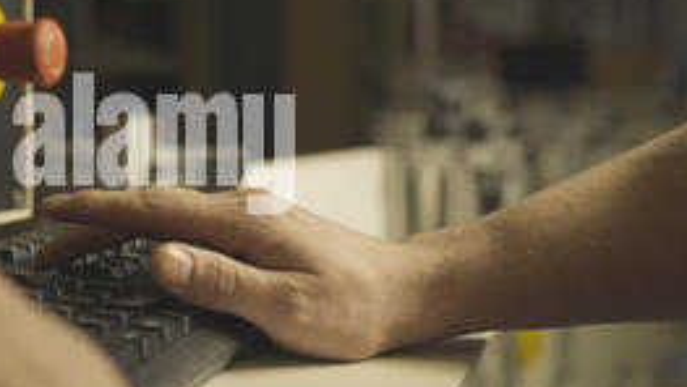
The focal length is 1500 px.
Input: The black keyboard at x=129, y=317 from the orange button housing at x=27, y=53, distance?
1) 16.9 inches 2) 8.4 inches 3) 11.9 inches 4) 23.9 inches
Output: 3
Input: Is the orange button housing nearer to the camera than the black keyboard, or the other way round?
1) the black keyboard 2) the orange button housing
Output: 1
